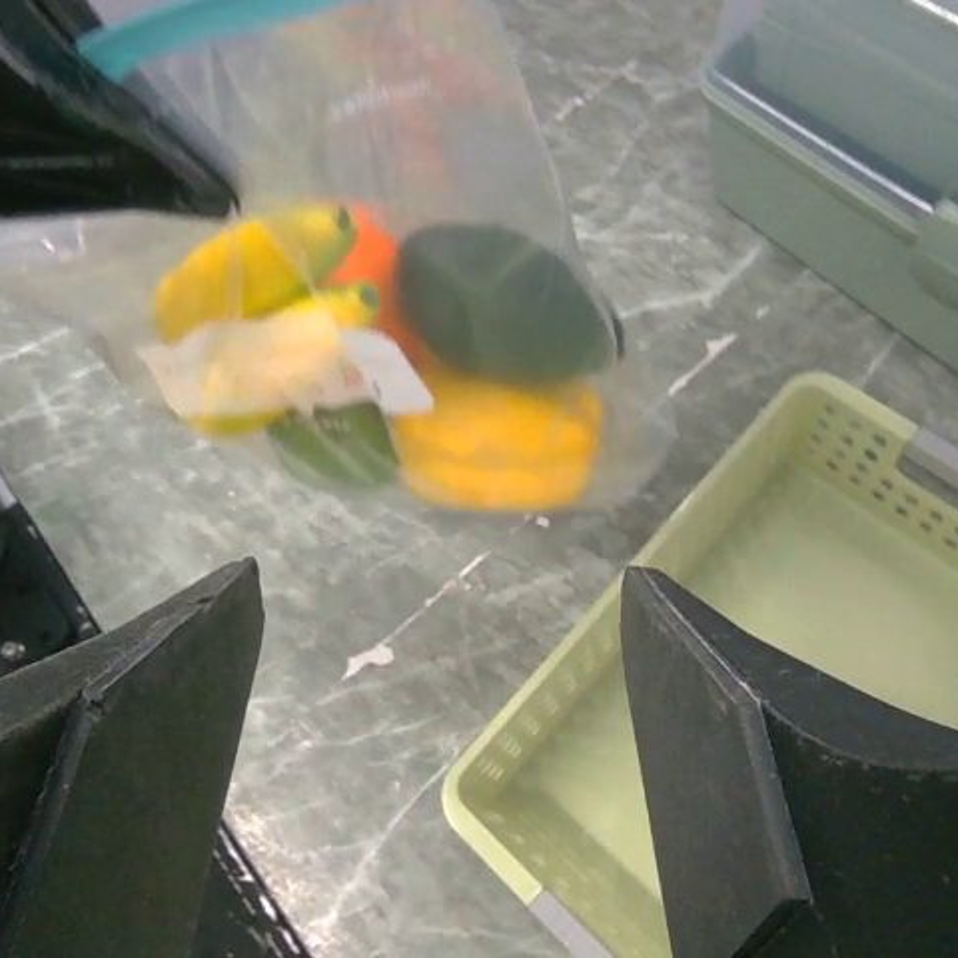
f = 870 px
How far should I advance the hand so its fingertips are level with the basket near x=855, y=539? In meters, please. 0.210 meters.
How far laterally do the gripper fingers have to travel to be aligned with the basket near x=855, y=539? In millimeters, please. Right by 223 millimeters.
